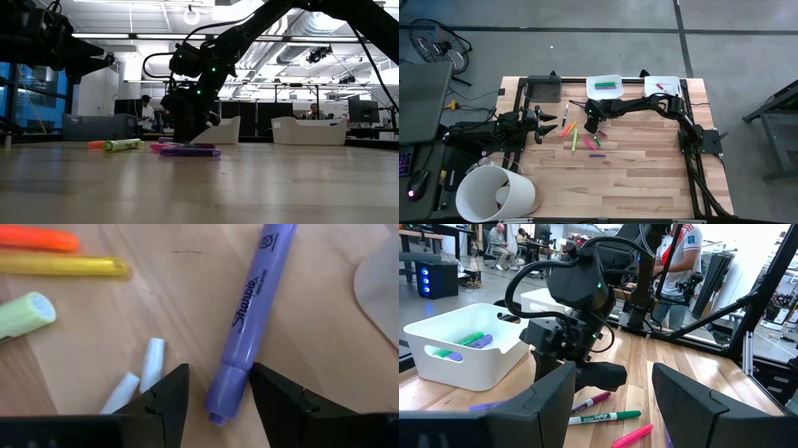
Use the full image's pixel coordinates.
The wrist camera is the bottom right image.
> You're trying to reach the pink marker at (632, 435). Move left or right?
right
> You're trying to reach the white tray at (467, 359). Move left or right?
left
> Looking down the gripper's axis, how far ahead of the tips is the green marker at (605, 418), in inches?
6.2
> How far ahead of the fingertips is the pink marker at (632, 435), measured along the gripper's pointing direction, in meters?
0.132
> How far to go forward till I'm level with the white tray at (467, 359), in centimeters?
16.0
